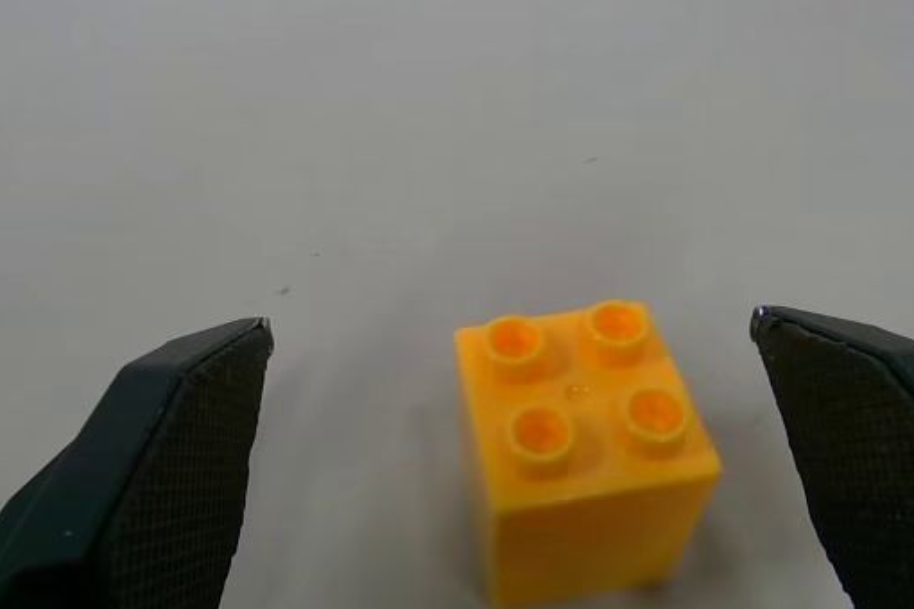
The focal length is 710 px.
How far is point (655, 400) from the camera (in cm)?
9.7
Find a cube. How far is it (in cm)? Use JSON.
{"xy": [585, 452], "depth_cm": 9.4}
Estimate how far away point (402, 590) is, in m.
0.108
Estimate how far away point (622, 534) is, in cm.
10.0
